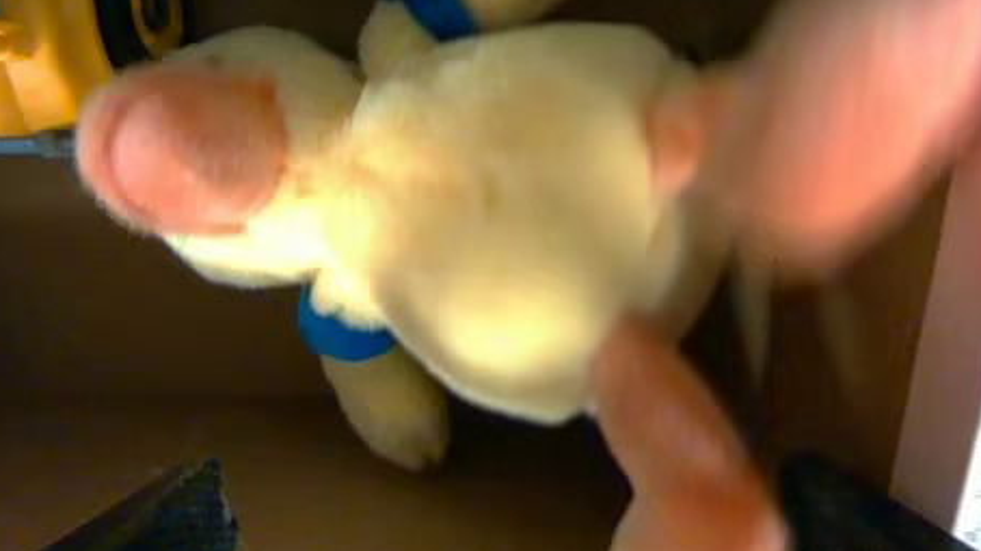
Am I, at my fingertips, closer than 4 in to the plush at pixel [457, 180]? Yes
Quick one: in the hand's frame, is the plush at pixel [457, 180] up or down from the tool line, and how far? 1.4 in up
